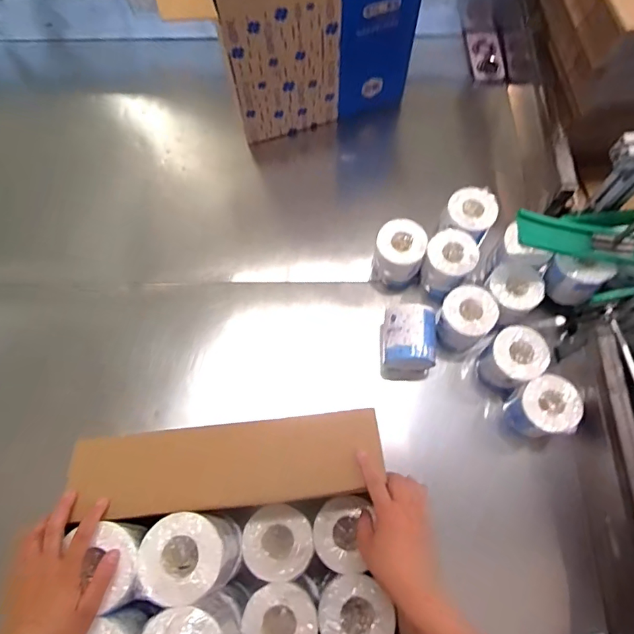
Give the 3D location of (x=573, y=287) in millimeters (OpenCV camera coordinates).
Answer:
(481, -56, 871)

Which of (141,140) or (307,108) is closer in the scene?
(307,108)

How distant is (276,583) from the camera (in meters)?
0.620

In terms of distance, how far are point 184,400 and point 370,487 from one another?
538 millimetres

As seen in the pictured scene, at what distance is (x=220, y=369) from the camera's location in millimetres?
981

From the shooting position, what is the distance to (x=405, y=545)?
1.660ft

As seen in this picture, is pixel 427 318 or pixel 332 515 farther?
pixel 427 318

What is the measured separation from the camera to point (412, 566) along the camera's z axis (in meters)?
0.494

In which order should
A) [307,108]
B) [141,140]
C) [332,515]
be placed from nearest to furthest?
[332,515] < [307,108] < [141,140]

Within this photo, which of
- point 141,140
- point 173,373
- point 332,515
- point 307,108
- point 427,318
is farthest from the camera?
point 141,140

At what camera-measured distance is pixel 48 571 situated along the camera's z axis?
0.511m

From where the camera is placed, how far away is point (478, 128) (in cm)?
155.3

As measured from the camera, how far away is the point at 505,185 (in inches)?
45.87

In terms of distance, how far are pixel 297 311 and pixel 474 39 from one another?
0.864 meters

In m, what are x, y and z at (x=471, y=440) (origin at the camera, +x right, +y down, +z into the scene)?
(0.311, 0.249, 0.935)

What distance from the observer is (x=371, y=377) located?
1.011m

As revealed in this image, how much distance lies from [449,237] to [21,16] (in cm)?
131.5

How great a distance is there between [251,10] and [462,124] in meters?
0.962

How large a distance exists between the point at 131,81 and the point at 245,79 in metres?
0.785

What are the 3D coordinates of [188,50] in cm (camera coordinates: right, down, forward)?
(-36.2, -75.4, 131.1)

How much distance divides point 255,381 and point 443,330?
0.407 m

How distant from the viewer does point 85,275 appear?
1.287 meters

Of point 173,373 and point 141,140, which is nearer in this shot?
point 173,373
